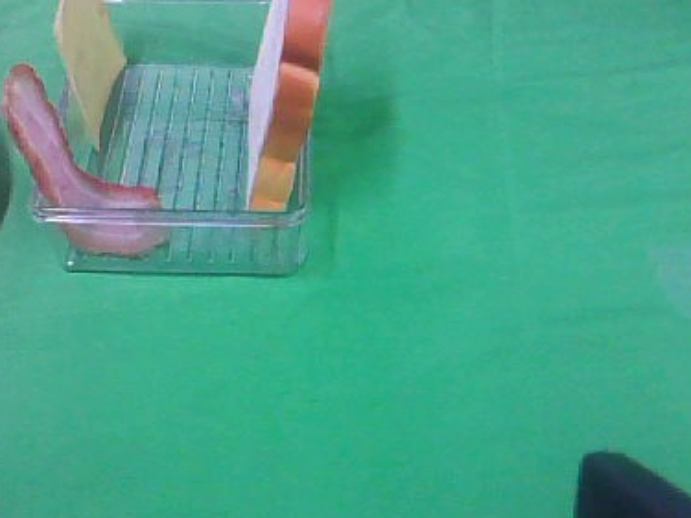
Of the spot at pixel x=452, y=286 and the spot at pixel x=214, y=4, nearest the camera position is the spot at pixel x=452, y=286.
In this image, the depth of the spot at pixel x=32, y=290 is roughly 45 cm.
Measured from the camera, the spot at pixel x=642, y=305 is 46 cm away.
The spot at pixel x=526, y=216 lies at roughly 50 cm from the camera.
